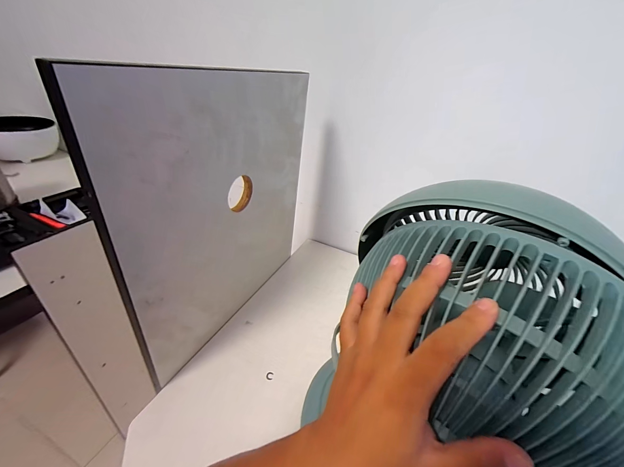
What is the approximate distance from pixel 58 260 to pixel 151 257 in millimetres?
416

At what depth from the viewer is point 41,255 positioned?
536mm

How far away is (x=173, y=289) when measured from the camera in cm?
37.1

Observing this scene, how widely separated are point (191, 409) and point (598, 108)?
47.54 inches

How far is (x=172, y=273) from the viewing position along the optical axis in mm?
358

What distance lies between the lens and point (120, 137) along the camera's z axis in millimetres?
248

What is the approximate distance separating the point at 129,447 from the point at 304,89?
608 mm

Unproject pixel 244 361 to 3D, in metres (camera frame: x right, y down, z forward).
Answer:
(-0.113, 0.215, 0.456)

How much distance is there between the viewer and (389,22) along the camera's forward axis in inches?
26.35

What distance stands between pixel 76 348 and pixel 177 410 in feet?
1.80

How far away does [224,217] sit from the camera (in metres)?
0.42

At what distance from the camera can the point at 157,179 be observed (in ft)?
0.95

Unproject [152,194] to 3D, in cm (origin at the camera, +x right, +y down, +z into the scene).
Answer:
(-17.0, -4.1, 29.1)

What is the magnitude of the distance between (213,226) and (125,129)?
0.18m

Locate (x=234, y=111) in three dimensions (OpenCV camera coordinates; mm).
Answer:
(-102, -161, 359)

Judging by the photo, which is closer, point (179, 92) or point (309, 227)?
point (179, 92)

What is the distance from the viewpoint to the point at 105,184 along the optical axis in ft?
0.80

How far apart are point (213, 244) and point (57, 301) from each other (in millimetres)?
495

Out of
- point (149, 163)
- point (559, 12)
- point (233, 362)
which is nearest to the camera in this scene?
point (149, 163)

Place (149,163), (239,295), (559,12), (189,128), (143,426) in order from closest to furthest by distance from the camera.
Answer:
(149,163) < (189,128) < (143,426) < (239,295) < (559,12)

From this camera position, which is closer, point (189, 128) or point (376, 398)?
point (376, 398)

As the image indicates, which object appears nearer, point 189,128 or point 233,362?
point 189,128

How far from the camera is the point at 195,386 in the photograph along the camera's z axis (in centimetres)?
41.1
